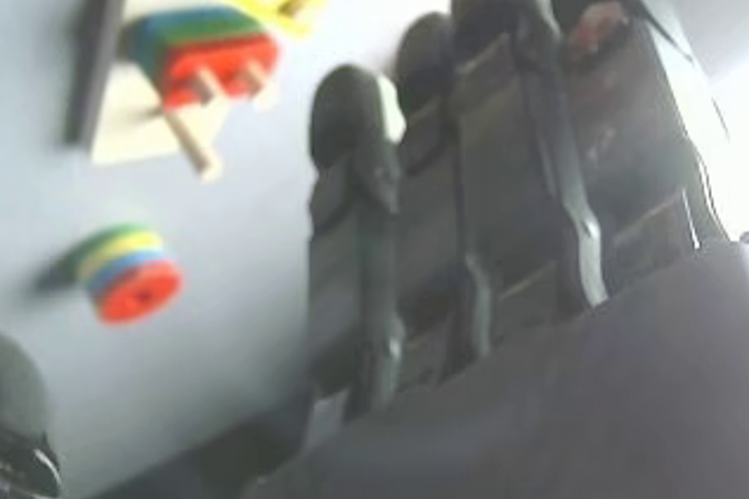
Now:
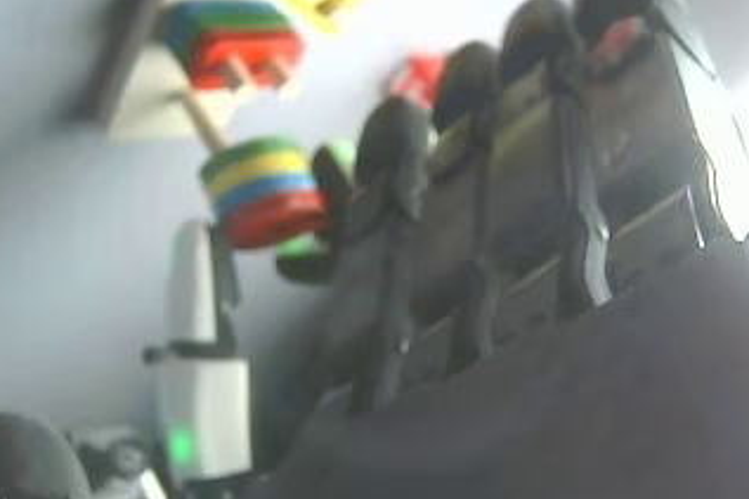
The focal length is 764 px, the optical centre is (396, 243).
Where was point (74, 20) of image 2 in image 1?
[35, 47]
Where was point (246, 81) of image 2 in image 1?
[217, 93]
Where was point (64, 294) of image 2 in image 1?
[85, 312]
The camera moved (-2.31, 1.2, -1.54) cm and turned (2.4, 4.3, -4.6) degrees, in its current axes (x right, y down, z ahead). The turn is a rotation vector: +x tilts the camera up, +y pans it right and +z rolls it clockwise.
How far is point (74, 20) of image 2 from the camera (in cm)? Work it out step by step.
Same point in image 1: (35, 47)
Lens distortion: small
With the camera's turn undone = (35, 47) rotated by (-2.4, -4.3, 4.6) degrees = (-17, 43)
Shift in x = -17 - 74 = -91 px
Pixels from centre = -17 - 396 = -413 px
Depth = (focal length * move right - pixels from centre * move ahead) / shift = (764 * (-2.31) - (-413) * (-1.54)) / (-91) = (-1764.84 - 636.02) / (-91) = -2400.86 / (-91) = 26.4 cm
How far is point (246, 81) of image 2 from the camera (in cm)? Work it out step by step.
Same point in image 1: (217, 93)
Lens distortion: small
With the camera's turn undone = (217, 93) rotated by (-2.4, -4.3, 4.6) degrees = (169, 107)
Shift in x = 169 - 246 = -77 px
Pixels from centre = 169 - 396 = -227 px
Depth = (focal length * move right - pixels from centre * move ahead) / shift = (764 * (-2.31) - (-227) * (-1.54)) / (-77) = (-1764.84 - 349.58) / (-77) = -2114.42 / (-77) = 27.5 cm
